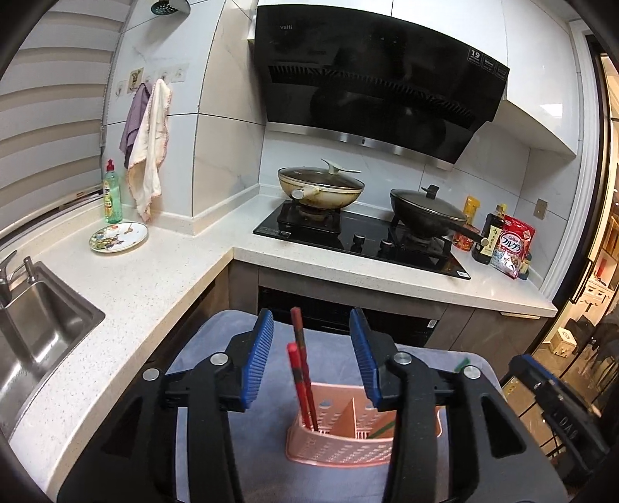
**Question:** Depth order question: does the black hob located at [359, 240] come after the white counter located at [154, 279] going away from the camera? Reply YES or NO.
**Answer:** YES

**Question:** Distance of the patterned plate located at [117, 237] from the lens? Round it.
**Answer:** about 54 centimeters

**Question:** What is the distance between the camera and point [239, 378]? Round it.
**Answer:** about 7 centimeters

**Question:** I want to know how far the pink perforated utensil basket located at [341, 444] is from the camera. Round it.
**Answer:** about 18 centimeters

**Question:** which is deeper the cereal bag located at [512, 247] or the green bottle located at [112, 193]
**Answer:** the cereal bag

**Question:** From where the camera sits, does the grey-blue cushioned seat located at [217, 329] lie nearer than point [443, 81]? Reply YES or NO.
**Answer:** YES

